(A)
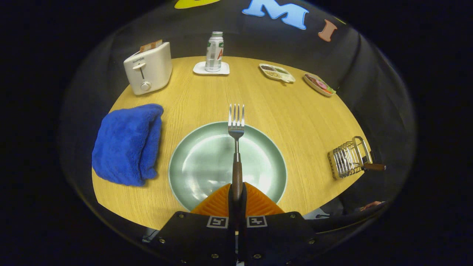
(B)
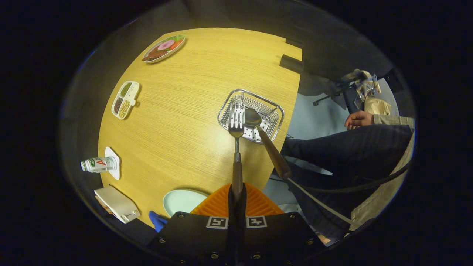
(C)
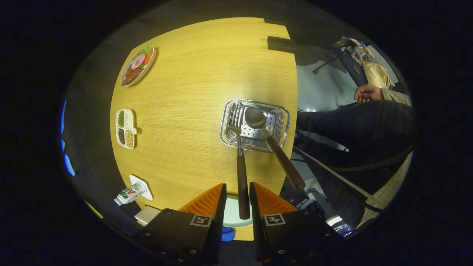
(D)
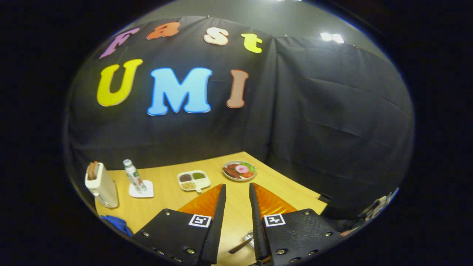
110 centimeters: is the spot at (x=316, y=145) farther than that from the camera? No.
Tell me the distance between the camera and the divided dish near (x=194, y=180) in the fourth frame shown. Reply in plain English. Depth: 50.5 centimeters.
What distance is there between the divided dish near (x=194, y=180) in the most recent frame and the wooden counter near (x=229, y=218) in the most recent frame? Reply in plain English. Estimated: 27.2 centimeters.
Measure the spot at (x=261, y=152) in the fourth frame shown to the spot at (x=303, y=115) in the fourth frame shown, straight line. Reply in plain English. Approximately 55.4 centimeters.
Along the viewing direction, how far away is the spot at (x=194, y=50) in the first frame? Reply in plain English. The depth is 41.5 centimeters.
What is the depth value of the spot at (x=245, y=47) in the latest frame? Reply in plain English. That's 61.7 centimeters.
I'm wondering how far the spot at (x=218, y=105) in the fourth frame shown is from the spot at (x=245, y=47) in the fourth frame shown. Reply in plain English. Close to 53.1 centimeters.
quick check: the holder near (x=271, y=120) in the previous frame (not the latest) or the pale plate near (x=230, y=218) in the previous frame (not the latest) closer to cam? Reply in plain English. The holder is nearer.
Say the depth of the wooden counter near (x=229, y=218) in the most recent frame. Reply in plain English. About 32.8 centimeters from the camera.
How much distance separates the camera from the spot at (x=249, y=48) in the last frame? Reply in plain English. Roughly 63.4 centimeters.
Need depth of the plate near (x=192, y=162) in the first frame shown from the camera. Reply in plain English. Roughly 18.5 centimeters.
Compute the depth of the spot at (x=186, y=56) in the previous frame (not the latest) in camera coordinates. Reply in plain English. The camera is 24.1 centimeters from the spot at (x=186, y=56) in the previous frame (not the latest).
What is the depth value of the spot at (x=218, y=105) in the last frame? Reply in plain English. About 69.1 centimeters.
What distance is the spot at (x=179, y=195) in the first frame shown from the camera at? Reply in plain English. 14.0 centimeters.
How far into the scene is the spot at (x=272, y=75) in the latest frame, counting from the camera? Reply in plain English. 84.8 centimeters, roughly.
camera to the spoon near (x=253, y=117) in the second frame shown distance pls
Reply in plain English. It's roughly 24.4 centimeters from the lens.
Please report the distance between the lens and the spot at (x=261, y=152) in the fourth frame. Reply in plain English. The camera is 111.3 centimeters from the spot at (x=261, y=152) in the fourth frame.
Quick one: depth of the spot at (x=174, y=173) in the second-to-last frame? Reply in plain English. Estimated at 29.1 centimeters.
